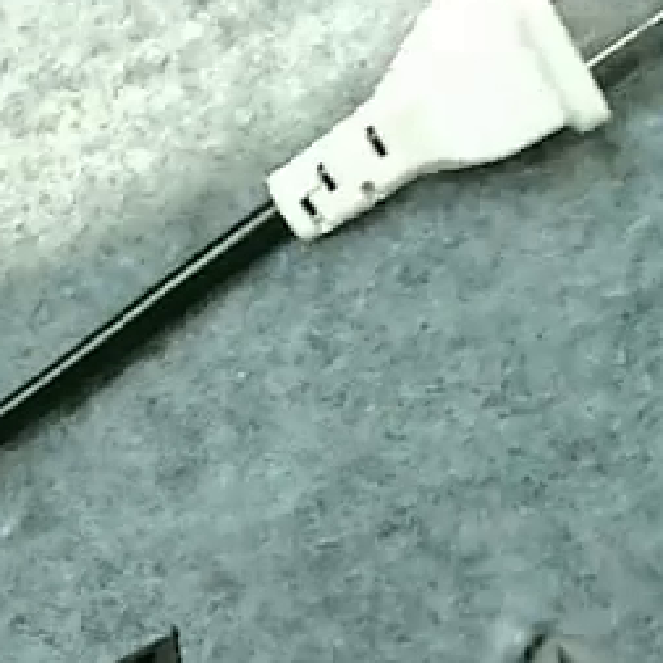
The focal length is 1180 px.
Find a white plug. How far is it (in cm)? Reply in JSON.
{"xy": [486, 77], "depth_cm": 14.1}
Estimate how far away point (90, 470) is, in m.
0.171
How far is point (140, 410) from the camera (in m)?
0.166
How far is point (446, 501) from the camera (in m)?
0.173
